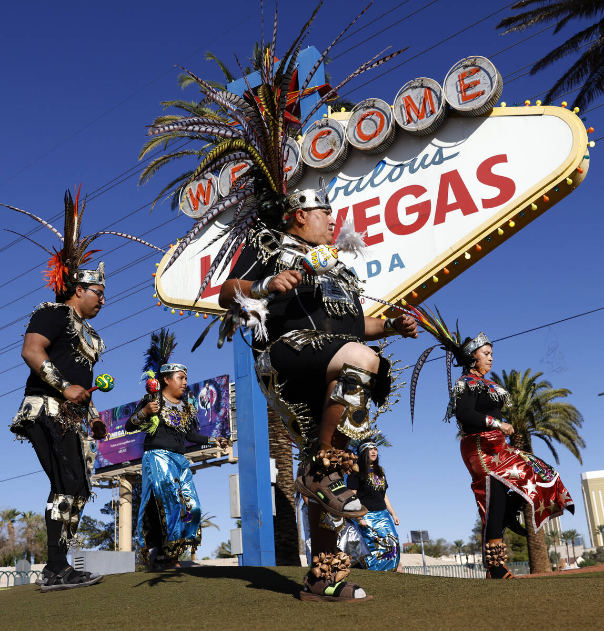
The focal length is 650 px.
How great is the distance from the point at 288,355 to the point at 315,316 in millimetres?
254

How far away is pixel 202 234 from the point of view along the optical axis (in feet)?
33.3

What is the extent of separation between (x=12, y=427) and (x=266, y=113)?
7.99 feet

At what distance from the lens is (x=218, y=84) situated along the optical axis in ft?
48.6

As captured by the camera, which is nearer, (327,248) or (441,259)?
(327,248)

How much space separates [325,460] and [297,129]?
6.20 ft

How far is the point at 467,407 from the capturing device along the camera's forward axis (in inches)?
195

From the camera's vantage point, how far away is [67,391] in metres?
3.83

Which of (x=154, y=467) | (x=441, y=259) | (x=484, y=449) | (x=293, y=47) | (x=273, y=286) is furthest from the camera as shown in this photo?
(x=441, y=259)

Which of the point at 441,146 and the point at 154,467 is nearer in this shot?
the point at 154,467

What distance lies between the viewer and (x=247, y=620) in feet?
7.57

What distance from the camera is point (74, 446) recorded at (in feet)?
13.3

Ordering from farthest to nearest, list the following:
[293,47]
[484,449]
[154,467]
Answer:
[154,467] → [484,449] → [293,47]

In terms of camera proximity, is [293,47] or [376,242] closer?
[293,47]

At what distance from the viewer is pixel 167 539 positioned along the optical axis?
5672 mm

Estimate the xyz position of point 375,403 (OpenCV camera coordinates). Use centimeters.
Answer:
(35, 42, 310)

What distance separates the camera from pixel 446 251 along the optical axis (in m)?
7.52

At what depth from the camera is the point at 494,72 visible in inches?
318

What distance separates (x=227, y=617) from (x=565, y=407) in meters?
20.1

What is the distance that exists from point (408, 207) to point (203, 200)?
12.1ft

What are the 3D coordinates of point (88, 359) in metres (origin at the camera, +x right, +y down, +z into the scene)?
(-1.42, 0.30, 4.30)

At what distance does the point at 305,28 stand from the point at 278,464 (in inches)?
348

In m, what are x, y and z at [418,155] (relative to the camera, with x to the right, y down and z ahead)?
(1.53, -2.11, 8.50)
